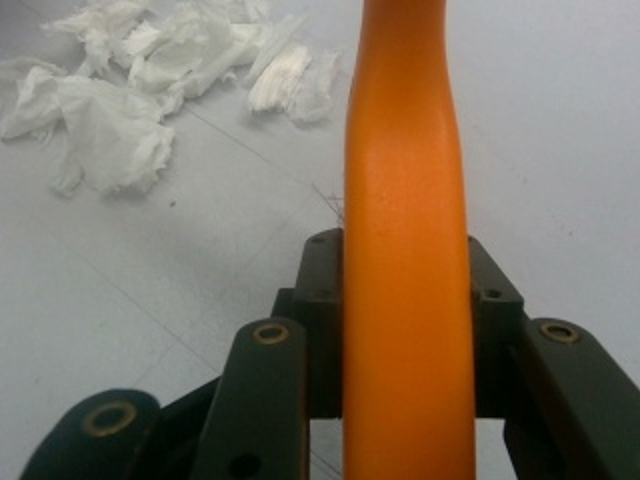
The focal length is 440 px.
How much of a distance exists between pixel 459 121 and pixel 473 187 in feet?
0.14

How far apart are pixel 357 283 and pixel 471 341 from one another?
0.073 ft

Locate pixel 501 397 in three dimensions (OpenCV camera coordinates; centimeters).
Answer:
(3.3, 2.9, 7.7)

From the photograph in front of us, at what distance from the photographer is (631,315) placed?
18.4 centimetres

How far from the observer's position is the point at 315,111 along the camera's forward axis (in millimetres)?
238

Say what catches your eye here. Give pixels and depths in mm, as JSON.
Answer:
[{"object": "paper scraps", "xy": [147, 69], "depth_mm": 233}]

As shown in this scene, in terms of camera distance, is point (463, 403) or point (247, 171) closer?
point (463, 403)

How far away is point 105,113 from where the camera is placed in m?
0.21

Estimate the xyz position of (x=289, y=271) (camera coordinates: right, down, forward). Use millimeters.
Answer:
(-13, 14, 197)

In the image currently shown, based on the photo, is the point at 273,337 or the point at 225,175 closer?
the point at 273,337

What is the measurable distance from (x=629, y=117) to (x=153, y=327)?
274 millimetres

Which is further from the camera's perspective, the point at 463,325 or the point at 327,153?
the point at 327,153

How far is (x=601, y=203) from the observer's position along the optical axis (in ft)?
0.69

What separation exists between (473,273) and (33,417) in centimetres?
17.5

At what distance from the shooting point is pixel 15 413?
172 mm

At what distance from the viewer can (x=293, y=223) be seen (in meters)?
0.21

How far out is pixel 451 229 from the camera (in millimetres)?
78

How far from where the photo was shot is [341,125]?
23.5 centimetres
